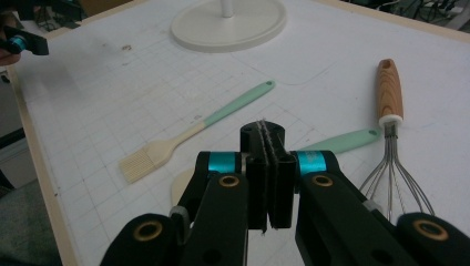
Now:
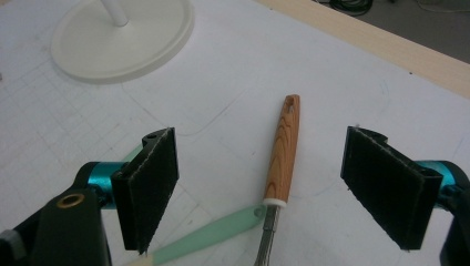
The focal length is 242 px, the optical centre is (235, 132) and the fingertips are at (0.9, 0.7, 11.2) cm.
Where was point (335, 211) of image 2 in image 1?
[445, 138]
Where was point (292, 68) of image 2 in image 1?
[379, 46]
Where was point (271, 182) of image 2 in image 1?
[385, 106]
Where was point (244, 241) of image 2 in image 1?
[361, 154]
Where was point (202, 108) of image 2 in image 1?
[304, 69]
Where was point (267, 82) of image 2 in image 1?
[359, 55]
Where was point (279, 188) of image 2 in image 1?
[395, 109]
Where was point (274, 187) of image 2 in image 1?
[389, 108]
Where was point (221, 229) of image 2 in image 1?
[340, 142]
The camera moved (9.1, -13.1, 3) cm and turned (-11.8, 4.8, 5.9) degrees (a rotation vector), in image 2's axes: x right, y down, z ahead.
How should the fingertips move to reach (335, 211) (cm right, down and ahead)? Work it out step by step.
In image 1: (445, 138)
Lens distortion: small
Without the rotation = (445, 138) rotated by (11.8, -4.8, -5.9) degrees = (413, 69)
Disparity in y = 69 - 211 = -142 px
Pixels from centre = 69 - 132 = -63 px
Depth = (focal length * move down - pixels from centre * move ahead) / disparity = (242 * (-13.1) - (-63) * 3) / (-142) = (-3170.2 - (-189)) / (-142) = -2981.2 / (-142) = 21.0 cm
Right of the camera = (x - centre x) * depth / focal length = (335 - 235) * 21.0 / 242 = 8.7 cm
Down from the camera = (y - centre y) * depth / focal length = (211 - 132) * 21.0 / 242 = 6.9 cm
Offset = (right, down, depth) - fingertips = (8.7, 6.9, 21.0) - (0.9, 0.7, 11.2) = (7.8, 6.2, 9.8) cm
Between the fingers? no
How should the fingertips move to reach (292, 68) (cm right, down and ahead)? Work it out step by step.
In image 1: (379, 46)
Lens distortion: small
Without the rotation = (379, 46) rotated by (11.8, -4.8, -5.9) degrees = (354, -25)
Disparity in y = -25 - 68 = -93 px
Pixels from centre = -25 - 132 = -157 px
Depth = (focal length * move down - pixels from centre * move ahead) / disparity = (242 * (-13.1) - (-157) * 3) / (-93) = (-3170.2 - (-471)) / (-93) = -2699.2 / (-93) = 29.0 cm
Right of the camera = (x - centre x) * depth / focal length = (292 - 235) * 29.0 / 242 = 6.8 cm
Down from the camera = (y - centre y) * depth / focal length = (68 - 132) * 29.0 / 242 = -7.7 cm
Offset = (right, down, depth) - fingertips = (6.8, -7.7, 29.0) - (0.9, 0.7, 11.2) = (5.9, -8.4, 17.8) cm
Between the fingers? no
